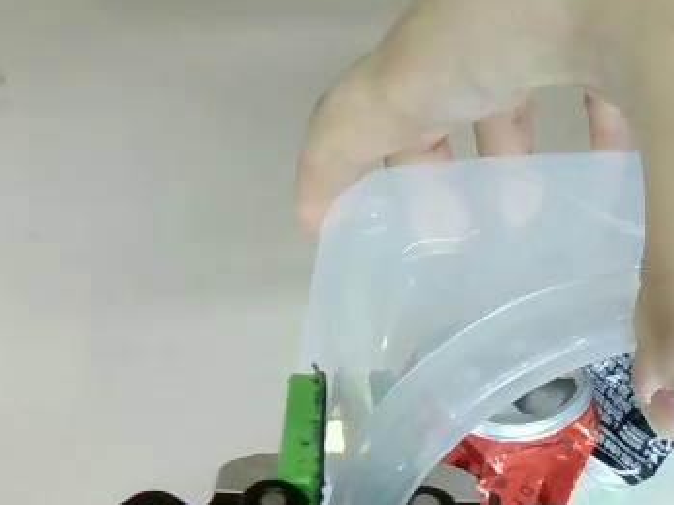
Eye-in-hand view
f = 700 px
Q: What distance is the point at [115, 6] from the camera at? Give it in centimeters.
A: 29.2 cm.
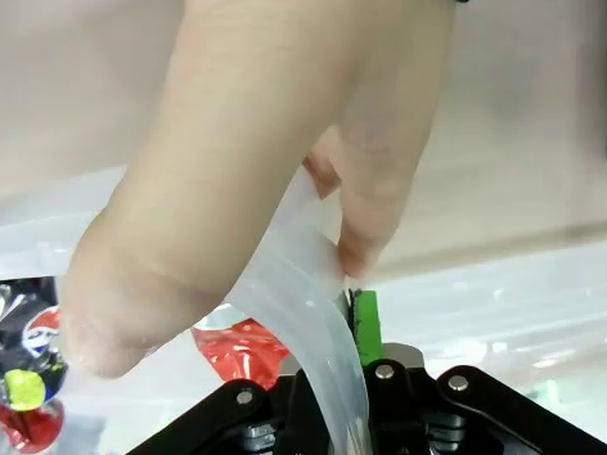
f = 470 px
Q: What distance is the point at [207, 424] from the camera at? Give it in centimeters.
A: 9.8 cm.
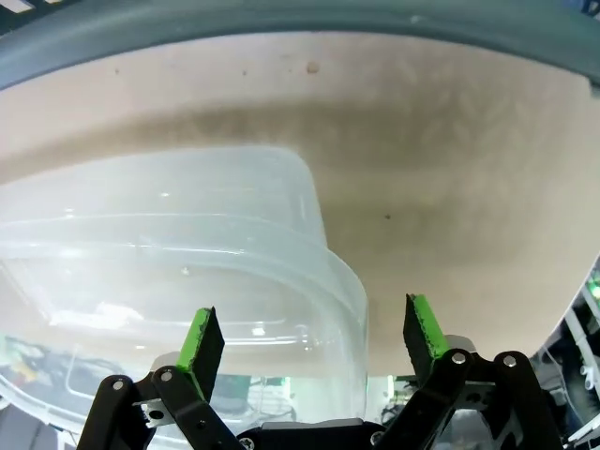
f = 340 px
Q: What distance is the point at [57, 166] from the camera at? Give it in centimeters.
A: 17.4 cm.
